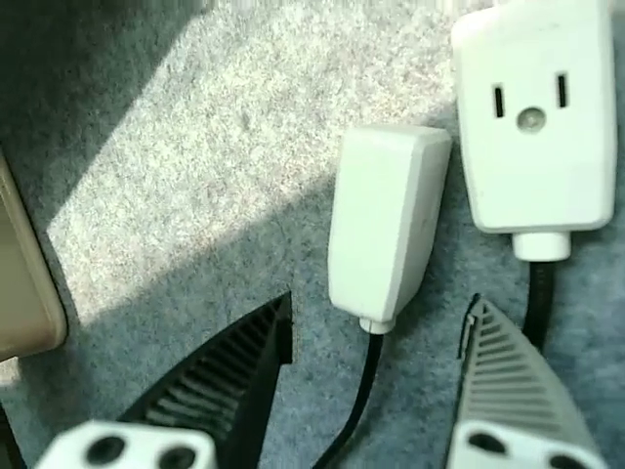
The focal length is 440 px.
[request] How far apart, point to point, are the point at (x=265, y=142) and the point at (x=411, y=293), in inches?
[reply] 3 inches
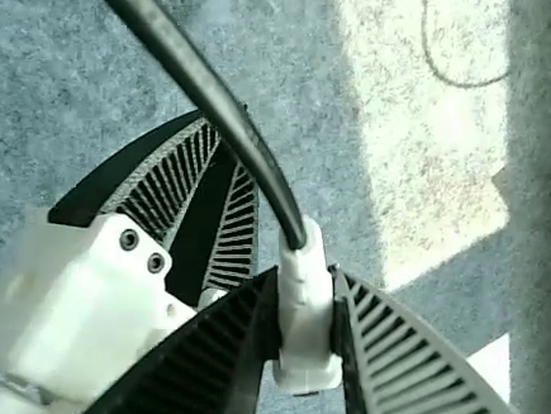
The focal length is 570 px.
[request] How far apart, point to point, are the point at (x=245, y=191) and the point at (x=214, y=341), in inches?
[reply] 4 inches
